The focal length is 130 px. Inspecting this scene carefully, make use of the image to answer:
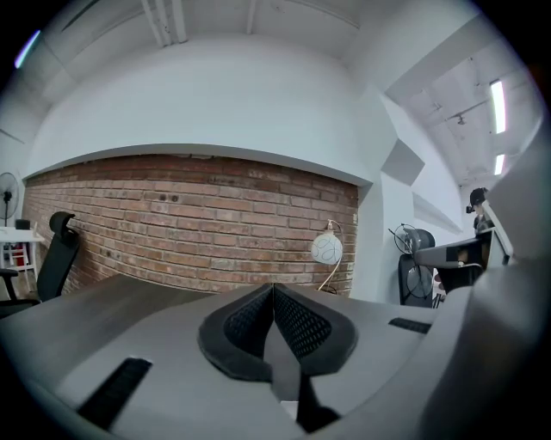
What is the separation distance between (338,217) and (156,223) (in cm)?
100.5

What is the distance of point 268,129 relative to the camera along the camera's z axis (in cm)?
52.2

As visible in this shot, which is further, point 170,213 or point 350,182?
point 350,182

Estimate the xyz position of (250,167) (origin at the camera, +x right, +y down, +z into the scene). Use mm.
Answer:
(-116, -284, 639)

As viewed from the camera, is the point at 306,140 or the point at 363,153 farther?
the point at 363,153

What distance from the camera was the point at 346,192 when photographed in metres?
0.757

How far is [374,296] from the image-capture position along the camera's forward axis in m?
0.551

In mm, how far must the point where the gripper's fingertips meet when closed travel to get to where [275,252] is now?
542

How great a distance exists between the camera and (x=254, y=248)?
0.622m

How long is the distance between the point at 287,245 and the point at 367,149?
2.538ft

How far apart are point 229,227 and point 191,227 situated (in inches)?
7.35

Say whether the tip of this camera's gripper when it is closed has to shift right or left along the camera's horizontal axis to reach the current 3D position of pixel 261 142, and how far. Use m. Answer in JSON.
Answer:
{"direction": "left", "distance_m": 0.061}

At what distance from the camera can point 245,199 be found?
62.5 cm

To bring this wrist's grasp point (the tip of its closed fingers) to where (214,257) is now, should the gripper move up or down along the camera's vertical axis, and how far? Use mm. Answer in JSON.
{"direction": "down", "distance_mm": 118}

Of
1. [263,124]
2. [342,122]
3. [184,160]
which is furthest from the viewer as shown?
[342,122]

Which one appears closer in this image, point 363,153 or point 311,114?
point 311,114

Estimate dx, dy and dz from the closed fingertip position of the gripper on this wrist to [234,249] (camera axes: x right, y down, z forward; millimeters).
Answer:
(-194, 81, 492)

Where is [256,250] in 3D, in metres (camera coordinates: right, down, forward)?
(-0.085, 0.141, 0.623)

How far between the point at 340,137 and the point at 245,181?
0.582m

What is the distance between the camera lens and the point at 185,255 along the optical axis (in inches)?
21.69

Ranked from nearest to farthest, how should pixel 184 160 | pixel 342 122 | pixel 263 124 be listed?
pixel 263 124 → pixel 184 160 → pixel 342 122

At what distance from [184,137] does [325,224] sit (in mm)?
831

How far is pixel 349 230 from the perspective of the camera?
0.746 metres

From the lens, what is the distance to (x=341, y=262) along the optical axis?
0.723m

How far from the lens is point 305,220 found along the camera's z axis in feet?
2.247

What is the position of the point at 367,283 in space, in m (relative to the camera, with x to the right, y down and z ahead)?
(0.550, 0.362, 0.624)

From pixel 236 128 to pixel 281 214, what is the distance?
460mm
